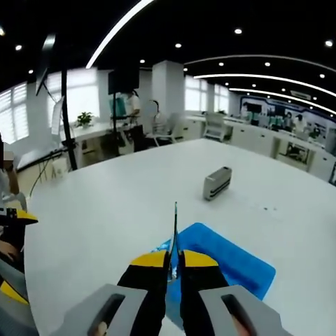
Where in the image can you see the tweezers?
[175,231]

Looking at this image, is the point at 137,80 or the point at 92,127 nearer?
the point at 137,80

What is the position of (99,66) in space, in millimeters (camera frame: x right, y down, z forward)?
(-2037, -3039, 3251)

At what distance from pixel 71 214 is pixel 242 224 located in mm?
439

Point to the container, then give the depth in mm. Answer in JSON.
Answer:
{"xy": [238, 264], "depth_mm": 182}

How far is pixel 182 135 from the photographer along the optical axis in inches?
143.86

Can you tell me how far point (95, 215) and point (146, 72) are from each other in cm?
505.0

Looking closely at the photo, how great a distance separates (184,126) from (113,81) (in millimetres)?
2234

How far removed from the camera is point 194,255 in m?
0.09

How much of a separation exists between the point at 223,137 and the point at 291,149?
2710mm

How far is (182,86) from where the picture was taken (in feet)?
13.04

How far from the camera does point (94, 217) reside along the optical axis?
1.064 ft

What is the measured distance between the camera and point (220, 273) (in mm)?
61

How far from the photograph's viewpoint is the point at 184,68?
3992 mm

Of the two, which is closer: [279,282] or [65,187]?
[279,282]

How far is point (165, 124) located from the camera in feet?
7.27

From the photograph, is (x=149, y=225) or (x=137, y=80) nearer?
(x=149, y=225)

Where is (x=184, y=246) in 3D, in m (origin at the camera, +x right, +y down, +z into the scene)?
(0.030, 0.141, 0.240)

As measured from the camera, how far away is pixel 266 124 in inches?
167.50
